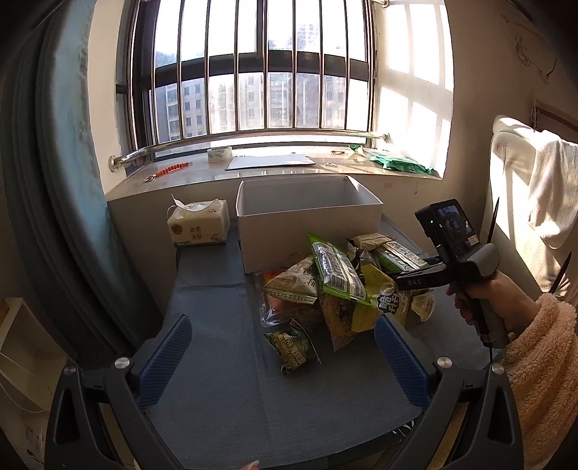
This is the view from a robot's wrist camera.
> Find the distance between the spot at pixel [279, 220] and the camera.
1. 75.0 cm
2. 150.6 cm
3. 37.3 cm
3
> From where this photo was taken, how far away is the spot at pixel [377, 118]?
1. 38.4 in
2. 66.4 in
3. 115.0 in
1
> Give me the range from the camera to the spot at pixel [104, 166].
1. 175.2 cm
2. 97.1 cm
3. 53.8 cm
3
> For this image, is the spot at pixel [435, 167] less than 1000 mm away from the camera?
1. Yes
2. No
1
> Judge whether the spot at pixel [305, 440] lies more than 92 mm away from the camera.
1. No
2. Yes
2
